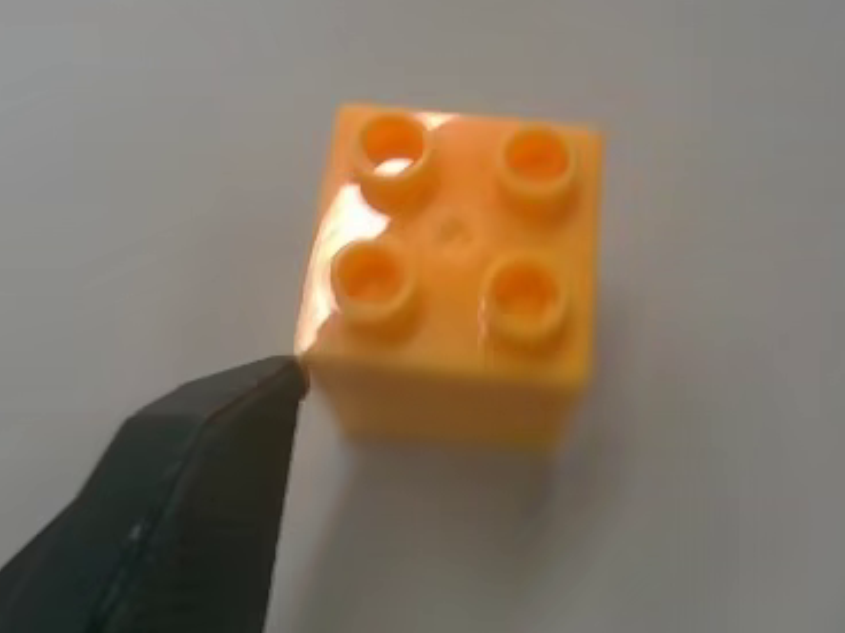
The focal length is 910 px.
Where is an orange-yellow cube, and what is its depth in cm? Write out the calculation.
Location: (446, 326)
Edge pixels: (308, 267), (594, 288)
Apparent size = sqrt((594 - 308)**2 + (288 - 267)**2) = 287 px
Real size ~ 3.3 cm
Depth = focal length * real size / apparent size = 910 * 3.3 / 287 = 10.5 cm
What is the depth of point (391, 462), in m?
0.12
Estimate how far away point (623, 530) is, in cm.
12.2
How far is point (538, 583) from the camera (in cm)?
12.1
